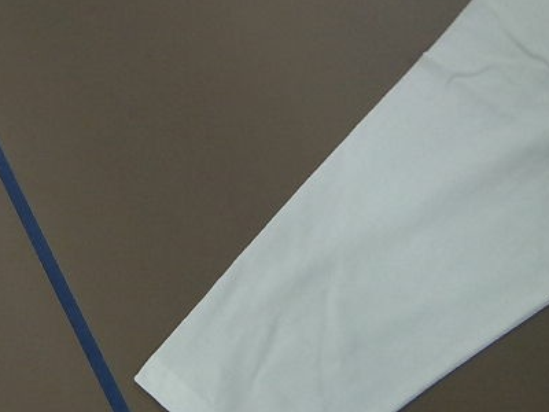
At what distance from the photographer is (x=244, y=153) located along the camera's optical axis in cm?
45.4

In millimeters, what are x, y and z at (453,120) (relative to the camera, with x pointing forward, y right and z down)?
(455, 123, -59)

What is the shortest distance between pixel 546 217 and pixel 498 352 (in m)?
0.09

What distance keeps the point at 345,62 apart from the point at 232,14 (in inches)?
3.63

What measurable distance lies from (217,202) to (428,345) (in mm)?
168

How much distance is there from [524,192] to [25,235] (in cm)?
34.5

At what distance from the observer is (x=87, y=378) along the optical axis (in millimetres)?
418

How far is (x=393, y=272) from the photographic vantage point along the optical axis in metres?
0.43

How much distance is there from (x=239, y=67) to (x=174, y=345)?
0.20m

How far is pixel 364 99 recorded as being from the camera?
46.2cm

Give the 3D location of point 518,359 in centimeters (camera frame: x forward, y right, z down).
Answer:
(41.6, 15.3, 9.7)

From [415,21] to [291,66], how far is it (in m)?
0.10

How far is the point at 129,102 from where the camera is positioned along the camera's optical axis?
46.6cm

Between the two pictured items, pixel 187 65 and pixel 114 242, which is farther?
pixel 187 65

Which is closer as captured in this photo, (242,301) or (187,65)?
(242,301)

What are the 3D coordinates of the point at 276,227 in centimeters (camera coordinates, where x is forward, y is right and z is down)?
(44.0, 0.1, 1.5)

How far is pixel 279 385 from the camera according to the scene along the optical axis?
413mm

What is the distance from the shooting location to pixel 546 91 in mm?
459

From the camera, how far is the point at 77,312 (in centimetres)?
42.9

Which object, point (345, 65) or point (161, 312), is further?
point (345, 65)

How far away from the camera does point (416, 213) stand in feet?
1.44
